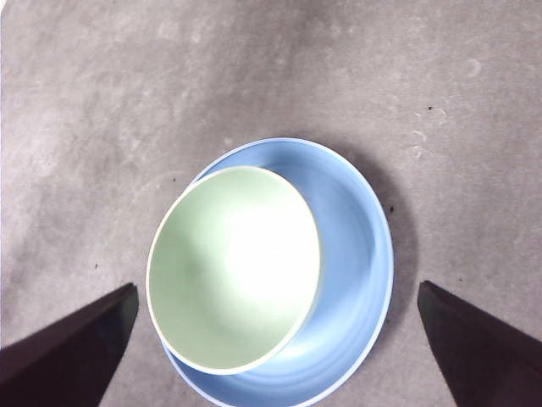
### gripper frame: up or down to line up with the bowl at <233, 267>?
down

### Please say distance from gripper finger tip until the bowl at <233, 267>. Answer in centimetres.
16.8

